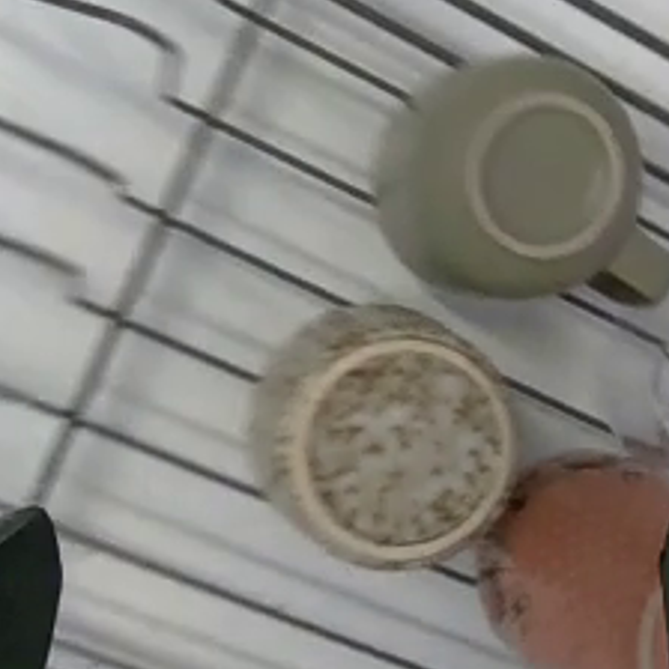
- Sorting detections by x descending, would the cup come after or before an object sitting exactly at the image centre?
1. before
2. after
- 1
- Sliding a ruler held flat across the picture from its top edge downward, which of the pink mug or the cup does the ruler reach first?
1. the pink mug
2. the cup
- 2
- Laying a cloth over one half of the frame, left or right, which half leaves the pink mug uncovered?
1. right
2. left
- 2
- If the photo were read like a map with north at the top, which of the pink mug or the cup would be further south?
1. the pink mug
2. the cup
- 1
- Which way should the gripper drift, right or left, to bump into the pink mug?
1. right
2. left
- 1
